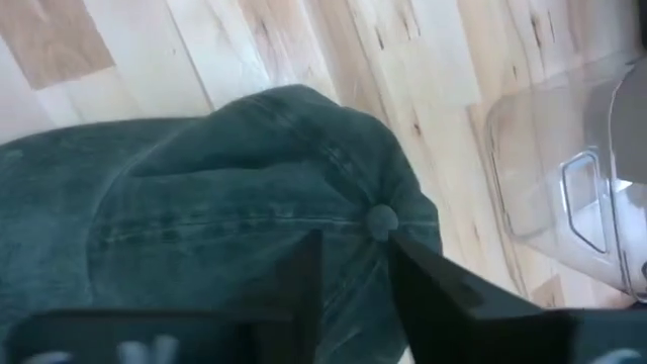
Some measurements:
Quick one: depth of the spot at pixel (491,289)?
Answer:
2.6 in.
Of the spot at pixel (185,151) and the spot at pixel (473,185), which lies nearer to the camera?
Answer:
The spot at pixel (185,151).
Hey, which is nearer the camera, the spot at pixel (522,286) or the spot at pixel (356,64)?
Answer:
The spot at pixel (356,64).
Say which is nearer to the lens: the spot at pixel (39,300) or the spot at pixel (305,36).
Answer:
The spot at pixel (39,300).
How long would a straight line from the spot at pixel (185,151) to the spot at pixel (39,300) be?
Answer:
3.6 in.
